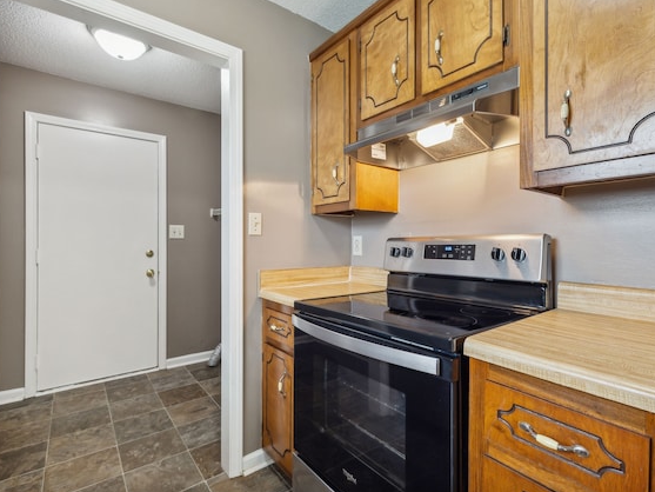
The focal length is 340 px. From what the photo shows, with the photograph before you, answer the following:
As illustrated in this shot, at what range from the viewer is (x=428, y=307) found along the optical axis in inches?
50.3

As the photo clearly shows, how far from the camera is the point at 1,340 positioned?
2446 mm

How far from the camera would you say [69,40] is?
2170 mm

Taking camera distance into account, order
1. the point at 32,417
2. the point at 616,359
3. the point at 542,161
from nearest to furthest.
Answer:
the point at 616,359, the point at 542,161, the point at 32,417

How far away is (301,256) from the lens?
6.30 feet

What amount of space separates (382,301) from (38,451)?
2.04 m

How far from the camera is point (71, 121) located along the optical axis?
264 centimetres

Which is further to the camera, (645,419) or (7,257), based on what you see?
(7,257)

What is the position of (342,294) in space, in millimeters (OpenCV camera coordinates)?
(74, 227, 1561)

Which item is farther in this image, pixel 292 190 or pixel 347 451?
pixel 292 190

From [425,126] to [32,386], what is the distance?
3.17 m

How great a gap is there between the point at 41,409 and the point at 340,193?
2497 millimetres

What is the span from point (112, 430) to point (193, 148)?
90.3 inches

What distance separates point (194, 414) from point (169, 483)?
0.64m

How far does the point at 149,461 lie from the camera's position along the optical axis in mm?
1758

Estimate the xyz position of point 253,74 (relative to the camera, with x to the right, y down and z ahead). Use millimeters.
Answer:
(-375, -874, 1747)

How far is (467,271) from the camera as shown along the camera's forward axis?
1.34 metres

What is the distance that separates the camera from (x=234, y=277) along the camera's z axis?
5.45 ft

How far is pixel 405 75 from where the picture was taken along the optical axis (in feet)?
4.57

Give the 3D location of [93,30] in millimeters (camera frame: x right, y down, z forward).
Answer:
(-1341, -1241, 2006)

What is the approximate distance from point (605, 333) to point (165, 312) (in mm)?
3084

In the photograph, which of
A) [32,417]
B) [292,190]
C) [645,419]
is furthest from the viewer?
[32,417]

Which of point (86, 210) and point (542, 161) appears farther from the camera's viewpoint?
point (86, 210)
